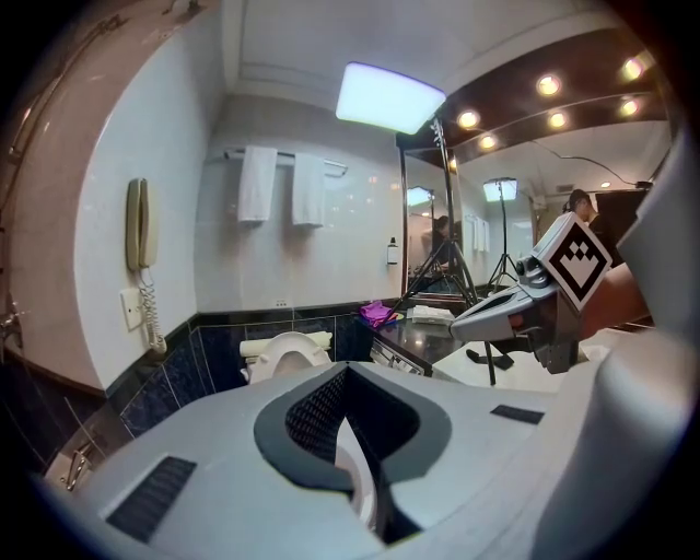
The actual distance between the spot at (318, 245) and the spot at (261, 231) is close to 11.0 inches.
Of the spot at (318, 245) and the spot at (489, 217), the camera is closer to the spot at (318, 245).
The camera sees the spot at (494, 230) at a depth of 45.4 inches.
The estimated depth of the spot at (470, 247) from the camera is 45.8 inches.
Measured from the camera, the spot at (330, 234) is 33.0 inches away.
